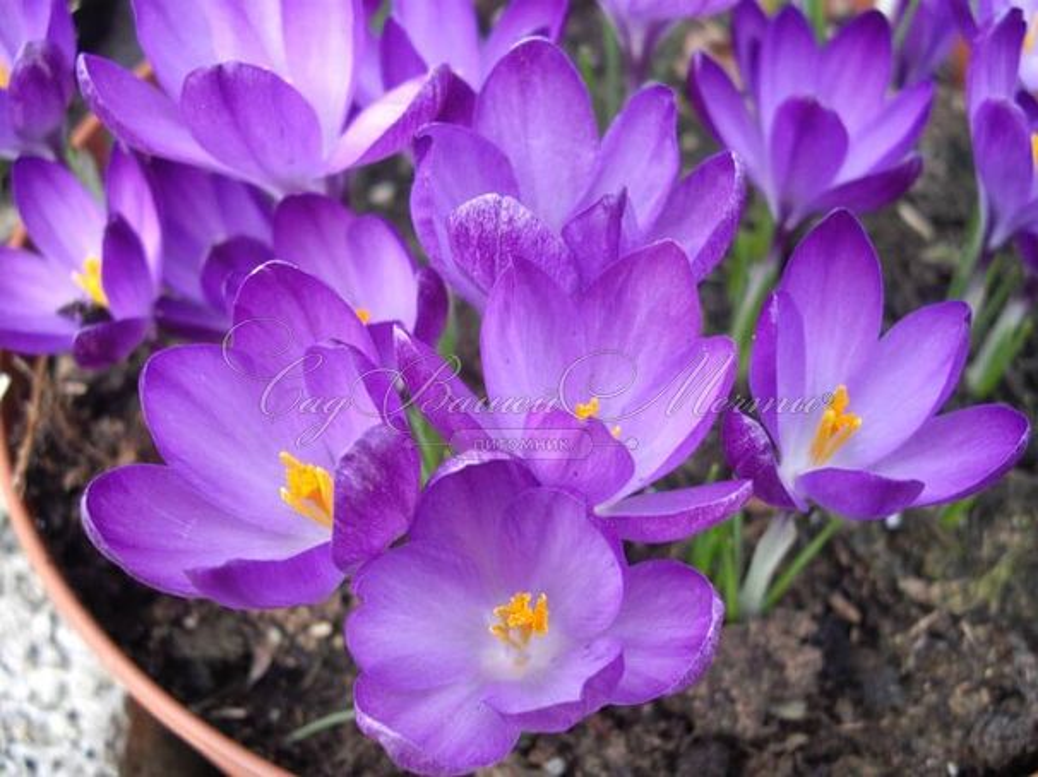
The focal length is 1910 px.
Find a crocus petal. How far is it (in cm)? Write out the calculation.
Pixel: (172, 527)
Edges: (83, 505), (326, 551)
Span in pixels = √((326 - 83)² + (551 - 505)²) = 247 px
Actual span ≈ 3.9 cm
Depth = focal length · actual span / span in pixels = 1910 · 3.9 / 247 = 30.2 cm
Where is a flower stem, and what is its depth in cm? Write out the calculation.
Pixel: (766, 563)
Edges: (744, 613), (788, 514)
Span in pixels = √((788 - 744)² + (613 - 514)²) = 108 px
Actual span ≈ 2.0 cm
Depth = focal length · actual span / span in pixels = 1910 · 2.0 / 108 = 35.4 cm
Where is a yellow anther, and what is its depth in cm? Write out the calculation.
Pixel: (835, 427)
Edges: (819, 464), (845, 385)
Span in pixels = √((845 - 819)² + (464 - 385)²) = 83 px
Actual span ≈ 1.4 cm
Depth = focal length · actual span / span in pixels = 1910 · 1.4 / 83 = 32.2 cm
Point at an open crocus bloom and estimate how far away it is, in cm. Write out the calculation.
Pixel: (596, 389)
Edges: (401, 341), (747, 485)
Span in pixels = √((747 - 401)² + (485 - 341)²) = 375 px
Actual span ≈ 5.7 cm
Depth = focal length · actual span / span in pixels = 1910 · 5.7 / 375 = 29.0 cm
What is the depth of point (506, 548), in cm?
29.6
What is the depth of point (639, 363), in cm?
30.0
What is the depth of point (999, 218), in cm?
35.7
